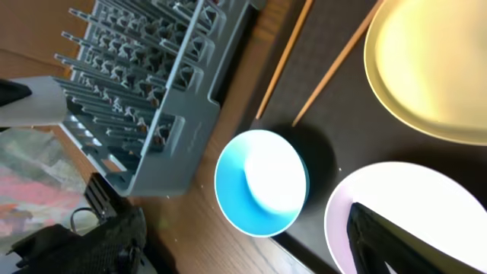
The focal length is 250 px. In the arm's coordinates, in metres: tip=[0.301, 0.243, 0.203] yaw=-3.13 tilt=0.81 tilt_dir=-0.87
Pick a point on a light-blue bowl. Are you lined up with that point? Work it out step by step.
Light-blue bowl: pixel (261, 173)
Spot straight below the gripper: (340, 198)
Gap right in the image ≈ -0.106 m
Gap up in the image ≈ 0.023 m
Image right, in the arm's axes = (cos(yaw), sin(yaw)) = (cos(-3.13), sin(-3.13)) = (-1.000, -0.012)
Image up, in the arm's axes = (-sin(yaw), cos(yaw)) = (0.012, -1.000)
Move = gap right * image right + gap up * image up = -0.106 * (-1.000, -0.012) + 0.023 * (0.012, -1.000) = (0.106, -0.022) m
Target = tip + move = (0.301, 0.243) + (0.106, -0.022) = (0.407, 0.221) m
Distance to move = sqrt(0.106^2 + (-0.022)^2) = 0.108 m
Lined up (within 0.02 m)? 0.108 >= 0.02, so no
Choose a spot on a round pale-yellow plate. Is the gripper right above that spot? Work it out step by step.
Round pale-yellow plate: pixel (424, 54)
Spot straight below the gripper: (340, 198)
Gap right in the image ≈ 0.080 m
Gap up in the image ≈ 0.139 m
Image right, in the arm's axes = (cos(yaw), sin(yaw)) = (cos(-3.13), sin(-3.13)) = (-1.000, -0.012)
Image up, in the arm's axes = (-sin(yaw), cos(yaw)) = (0.012, -1.000)
Move = gap right * image right + gap up * image up = 0.080 * (-1.000, -0.012) + 0.139 * (0.012, -1.000) = (-0.078, -0.140) m
Target = tip + move = (0.301, 0.243) + (-0.078, -0.140) = (0.223, 0.103) m
Distance to move = sqrt((-0.078)^2 + (-0.140)^2) = 0.160 m
Lined up (within 0.02 m)? 0.160 >= 0.02, so no
